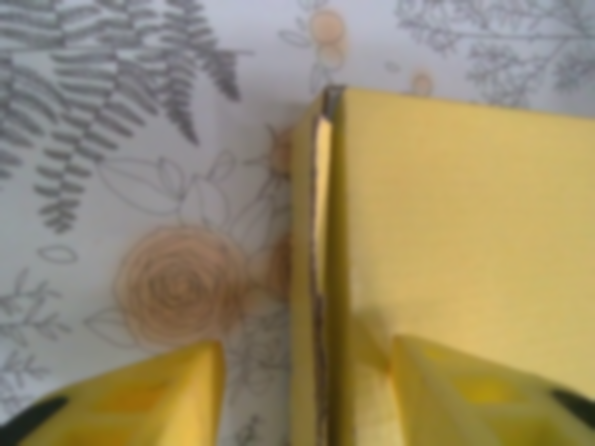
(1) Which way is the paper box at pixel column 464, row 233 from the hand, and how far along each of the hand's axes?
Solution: 45 mm right / 24 mm up / 23 mm forward
